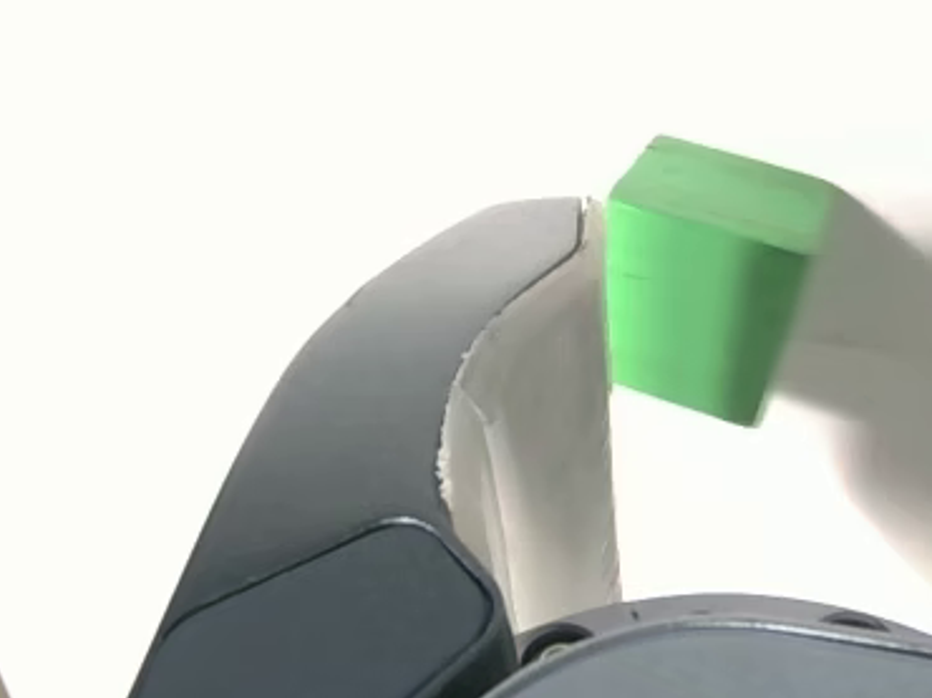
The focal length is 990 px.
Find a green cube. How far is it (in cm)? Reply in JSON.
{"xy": [716, 230], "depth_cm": 17.7}
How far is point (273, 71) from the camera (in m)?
0.229
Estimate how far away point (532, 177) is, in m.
0.221
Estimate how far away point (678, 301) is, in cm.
18.5
